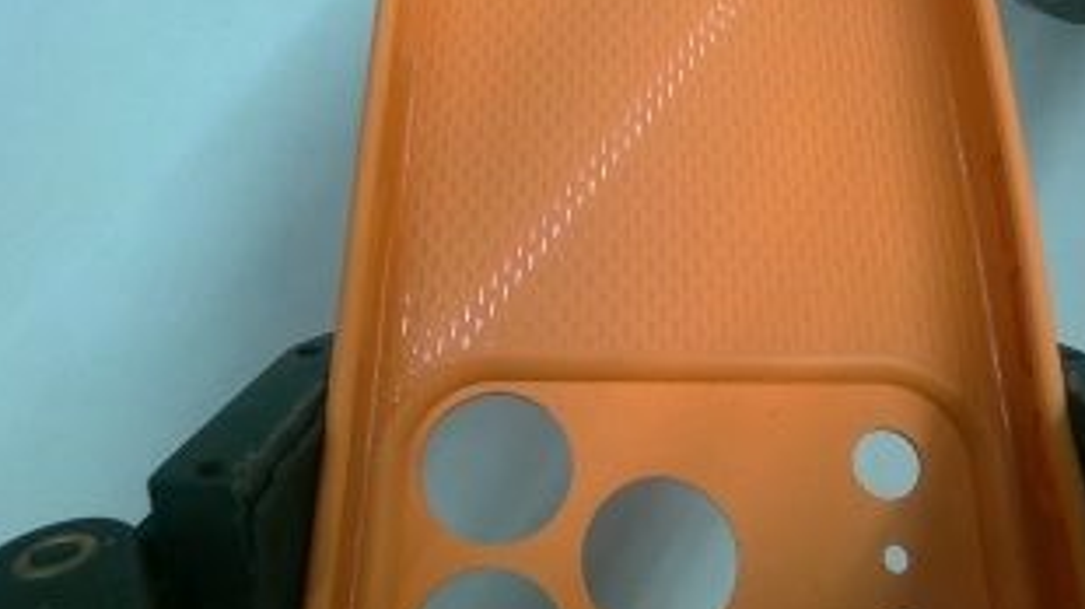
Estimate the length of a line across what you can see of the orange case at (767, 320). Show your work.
Actual size ≈ 7.1 cm
Opposite edges: (341, 320), (1048, 320)
Size in pixels = 1048 - 341 = 707 px
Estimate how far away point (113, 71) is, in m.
0.178
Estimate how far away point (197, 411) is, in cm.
15.8
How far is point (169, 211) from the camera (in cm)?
17.0
